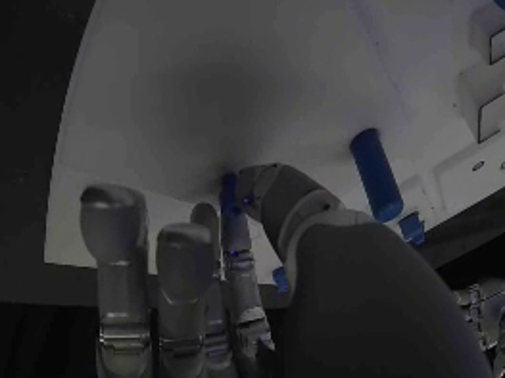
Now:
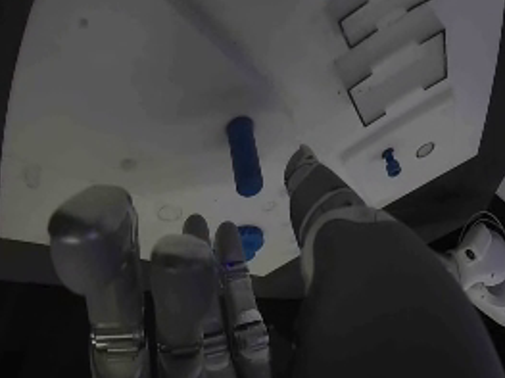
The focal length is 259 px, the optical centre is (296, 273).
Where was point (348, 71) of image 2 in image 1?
[475, 86]
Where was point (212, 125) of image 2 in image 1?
[335, 137]
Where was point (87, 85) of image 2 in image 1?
[195, 67]
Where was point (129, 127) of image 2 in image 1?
[240, 131]
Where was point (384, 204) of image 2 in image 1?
[453, 214]
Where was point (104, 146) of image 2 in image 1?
[201, 155]
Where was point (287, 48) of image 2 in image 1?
[424, 55]
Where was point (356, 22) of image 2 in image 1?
[502, 39]
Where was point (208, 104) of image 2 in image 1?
[341, 111]
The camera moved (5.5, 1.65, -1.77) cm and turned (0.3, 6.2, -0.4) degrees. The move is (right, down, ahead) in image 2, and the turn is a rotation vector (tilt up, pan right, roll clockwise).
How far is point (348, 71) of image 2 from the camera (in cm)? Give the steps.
Match in image 1: (475, 86)
Lens distortion: too large to triangulate
Depth by eye ≈ 13.0 cm
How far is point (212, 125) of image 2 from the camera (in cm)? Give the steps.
Match in image 1: (335, 137)
Lens distortion: too large to triangulate
Depth by eye ≈ 13.4 cm
